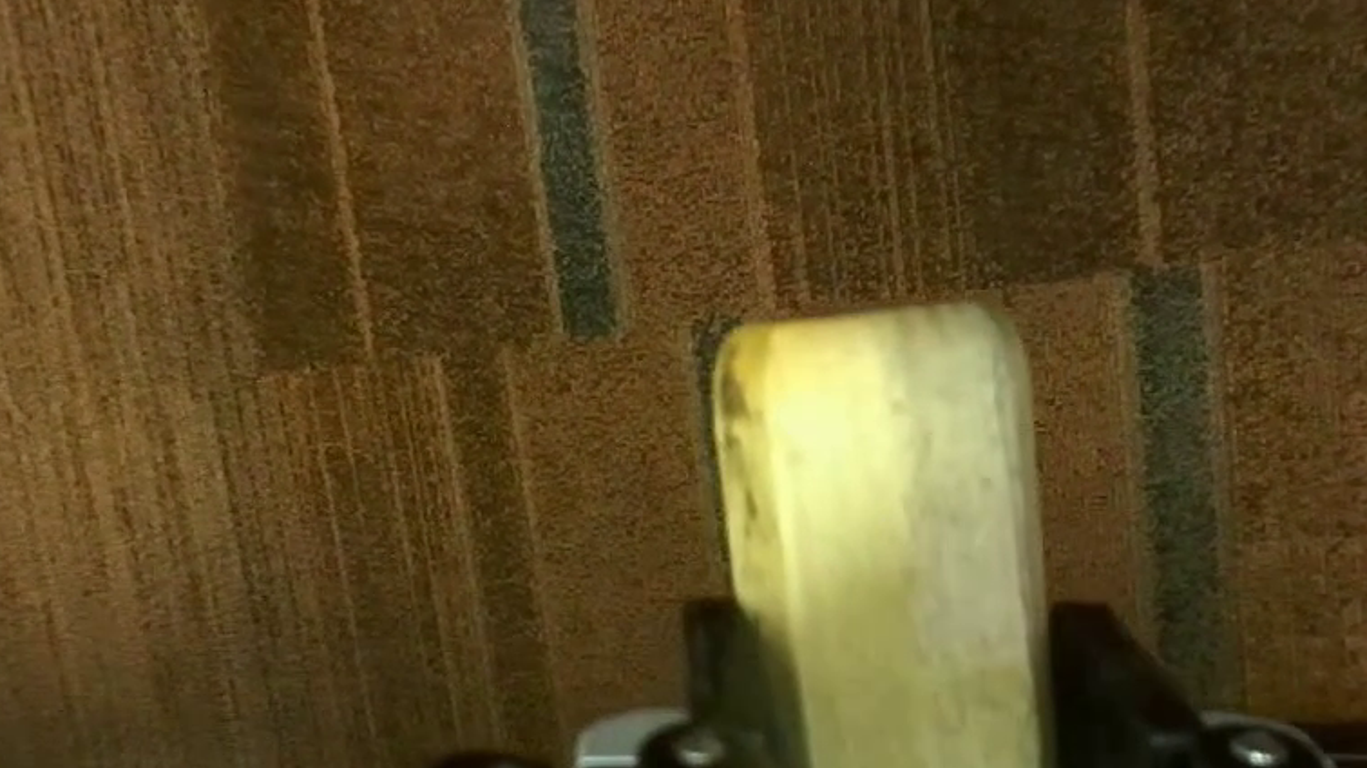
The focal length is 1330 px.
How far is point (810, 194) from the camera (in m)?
0.977
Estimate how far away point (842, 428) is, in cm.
14.3
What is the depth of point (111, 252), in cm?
119.1
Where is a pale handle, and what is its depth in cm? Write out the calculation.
Location: (888, 484)
Edge pixels: (762, 658), (1044, 635)
Size in pixels = sqrt((1044 - 762)**2 + (658 - 635)**2) = 283 px
Actual size ~ 3.2 cm
Distance from the camera = focal length * actual size / size in pixels = 1330 * 3.2 / 283 = 15.0 cm
